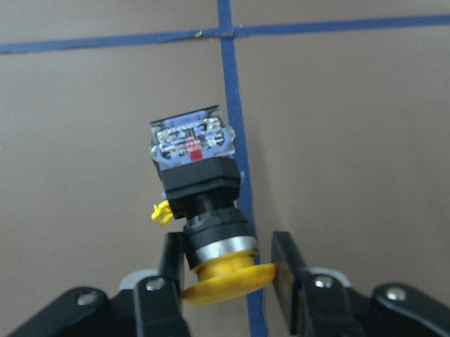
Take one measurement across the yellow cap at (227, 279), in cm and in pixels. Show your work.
Real size ≈ 1.6 cm
Edge pixels: (220, 256), (234, 297)
Apparent size = √((234 − 220)² + (297 − 256)²) = 43 px
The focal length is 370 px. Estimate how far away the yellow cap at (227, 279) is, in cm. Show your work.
Depth = focal length × real size ÷ apparent size = 370 × 1.6 ÷ 43 = 13.8 cm
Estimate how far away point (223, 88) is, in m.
0.227
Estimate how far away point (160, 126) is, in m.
0.161
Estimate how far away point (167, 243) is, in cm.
14.7
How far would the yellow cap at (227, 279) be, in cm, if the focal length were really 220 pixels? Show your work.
Depth = focal length × real size ÷ apparent size = 220 × 1.6 ÷ 43 = 8.2 cm
